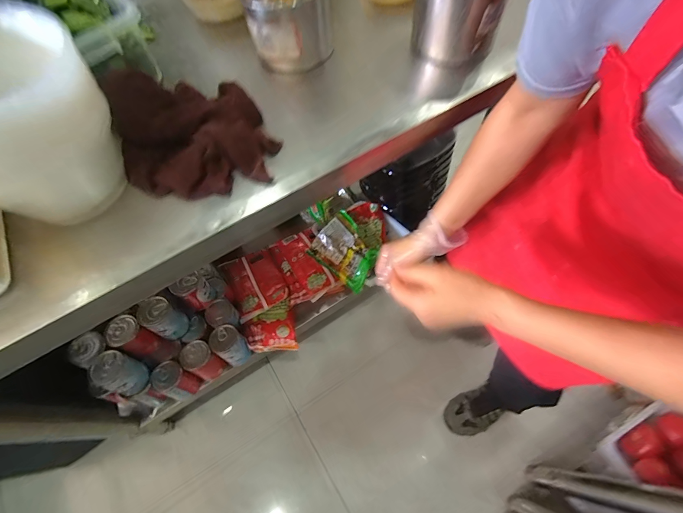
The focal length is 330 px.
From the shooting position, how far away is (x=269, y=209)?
0.379 metres

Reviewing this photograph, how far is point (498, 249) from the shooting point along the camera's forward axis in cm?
54.7

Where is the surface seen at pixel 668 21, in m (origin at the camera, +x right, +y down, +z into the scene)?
(0.188, -0.135, 0.185)

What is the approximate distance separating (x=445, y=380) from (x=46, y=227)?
0.986 meters

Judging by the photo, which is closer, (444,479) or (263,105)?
(263,105)

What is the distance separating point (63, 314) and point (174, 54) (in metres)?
0.431

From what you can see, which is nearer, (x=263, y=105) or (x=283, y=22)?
(x=283, y=22)

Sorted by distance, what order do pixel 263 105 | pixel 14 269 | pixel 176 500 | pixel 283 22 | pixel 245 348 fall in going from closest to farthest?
pixel 14 269, pixel 283 22, pixel 263 105, pixel 245 348, pixel 176 500

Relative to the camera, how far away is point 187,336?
850 mm

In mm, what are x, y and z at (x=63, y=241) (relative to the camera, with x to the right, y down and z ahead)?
(-309, -17, 372)

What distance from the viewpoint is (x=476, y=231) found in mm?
561

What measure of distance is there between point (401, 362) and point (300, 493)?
44.8 centimetres

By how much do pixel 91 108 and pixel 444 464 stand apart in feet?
3.524

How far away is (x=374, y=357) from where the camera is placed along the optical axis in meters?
1.061

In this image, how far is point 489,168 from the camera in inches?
17.20

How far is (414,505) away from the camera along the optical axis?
2.887 feet

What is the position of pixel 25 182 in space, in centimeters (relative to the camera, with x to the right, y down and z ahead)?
(-28.5, -6.7, 30.1)

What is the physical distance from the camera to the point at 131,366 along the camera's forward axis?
737 millimetres

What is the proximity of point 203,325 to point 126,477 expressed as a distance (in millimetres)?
532

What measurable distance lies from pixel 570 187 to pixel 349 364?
2.646 feet

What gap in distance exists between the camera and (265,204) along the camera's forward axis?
0.378 m

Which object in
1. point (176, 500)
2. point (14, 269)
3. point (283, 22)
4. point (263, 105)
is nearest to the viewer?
point (14, 269)

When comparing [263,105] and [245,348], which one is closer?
[263,105]
